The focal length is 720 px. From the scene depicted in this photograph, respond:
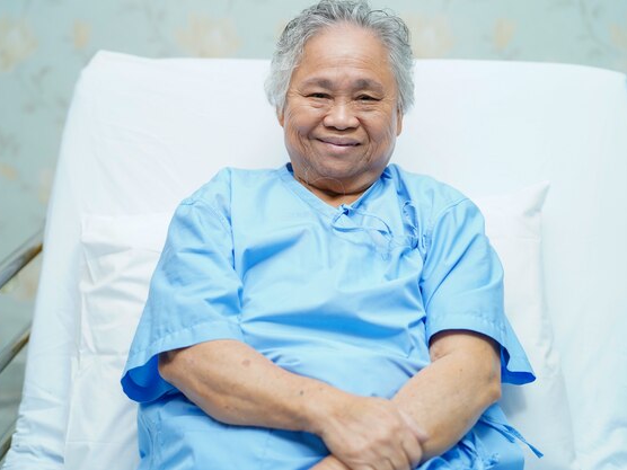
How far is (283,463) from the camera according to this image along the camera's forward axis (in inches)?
39.2

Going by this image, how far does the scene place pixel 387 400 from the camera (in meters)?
1.02

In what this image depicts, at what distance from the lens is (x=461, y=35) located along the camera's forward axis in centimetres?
196

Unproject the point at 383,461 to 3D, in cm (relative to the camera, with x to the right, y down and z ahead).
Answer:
(9, 30, 96)

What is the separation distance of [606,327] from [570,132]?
17.6 inches

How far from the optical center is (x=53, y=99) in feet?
6.74

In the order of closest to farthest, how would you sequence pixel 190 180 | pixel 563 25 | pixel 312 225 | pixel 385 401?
pixel 385 401
pixel 312 225
pixel 190 180
pixel 563 25

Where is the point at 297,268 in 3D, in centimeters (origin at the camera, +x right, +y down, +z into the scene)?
(-3, 6, 118)

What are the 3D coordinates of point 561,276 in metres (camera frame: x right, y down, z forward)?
(0.50, 0.08, 1.47)

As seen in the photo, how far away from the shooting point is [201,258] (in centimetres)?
115

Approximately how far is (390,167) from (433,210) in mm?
170

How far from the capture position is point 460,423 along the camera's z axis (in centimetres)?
104

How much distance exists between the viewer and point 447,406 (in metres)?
1.03

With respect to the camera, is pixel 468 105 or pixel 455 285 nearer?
pixel 455 285

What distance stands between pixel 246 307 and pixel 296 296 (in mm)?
85

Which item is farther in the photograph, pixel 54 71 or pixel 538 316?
pixel 54 71

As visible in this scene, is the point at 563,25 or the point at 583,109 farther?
the point at 563,25

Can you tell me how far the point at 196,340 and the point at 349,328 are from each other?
0.24 metres

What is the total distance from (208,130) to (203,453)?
0.82 m

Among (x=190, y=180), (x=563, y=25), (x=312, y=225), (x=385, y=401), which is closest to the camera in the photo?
(x=385, y=401)

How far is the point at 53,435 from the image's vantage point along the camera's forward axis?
1.37 metres

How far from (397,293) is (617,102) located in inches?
32.1

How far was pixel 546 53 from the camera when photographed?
1956 millimetres
